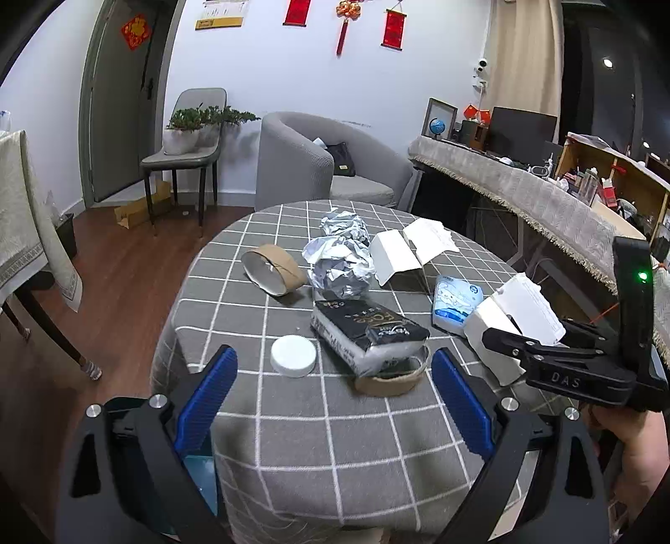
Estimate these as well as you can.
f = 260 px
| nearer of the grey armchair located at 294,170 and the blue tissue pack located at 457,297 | the blue tissue pack |
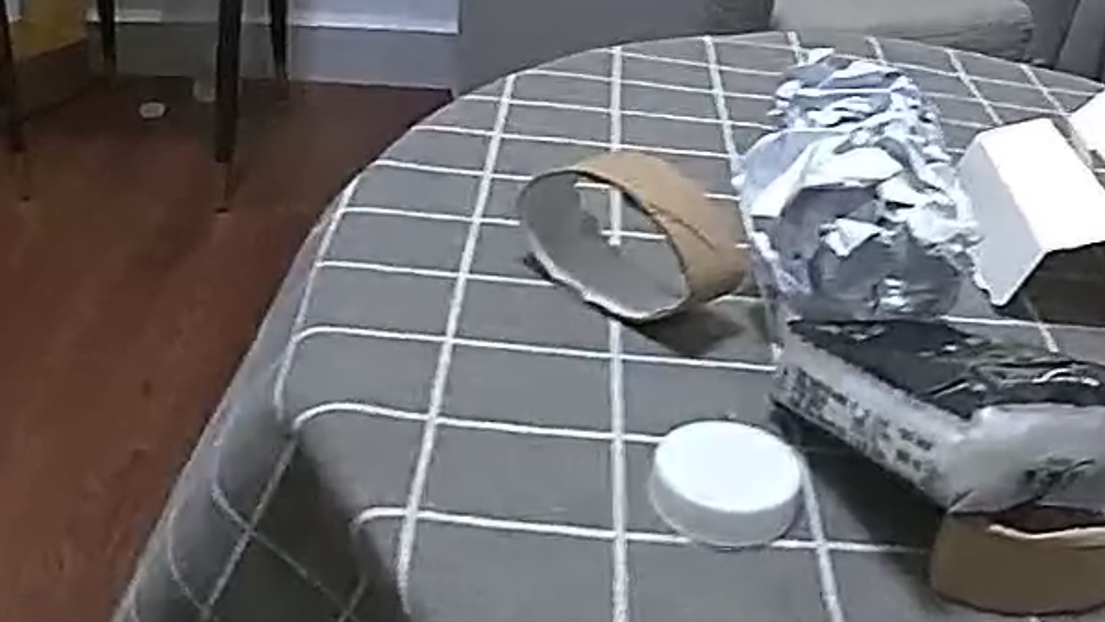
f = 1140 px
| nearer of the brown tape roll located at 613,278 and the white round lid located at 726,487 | the white round lid |
